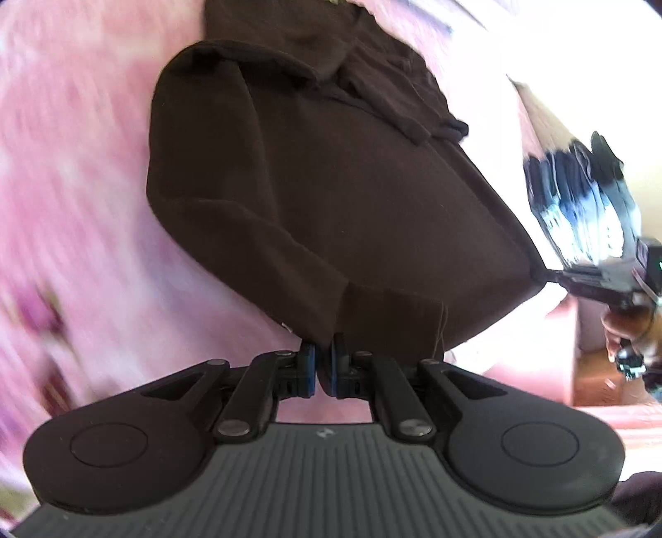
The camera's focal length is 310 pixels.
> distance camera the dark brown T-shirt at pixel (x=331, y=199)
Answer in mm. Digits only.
274
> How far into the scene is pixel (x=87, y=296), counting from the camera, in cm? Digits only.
15.7
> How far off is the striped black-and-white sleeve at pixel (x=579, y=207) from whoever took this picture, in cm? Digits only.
61.7
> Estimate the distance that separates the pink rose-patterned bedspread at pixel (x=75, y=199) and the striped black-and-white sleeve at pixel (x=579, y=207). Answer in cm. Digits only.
98.4
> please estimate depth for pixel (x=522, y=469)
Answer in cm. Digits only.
4.1
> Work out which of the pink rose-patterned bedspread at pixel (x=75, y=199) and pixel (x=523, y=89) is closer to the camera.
pink rose-patterned bedspread at pixel (x=75, y=199)
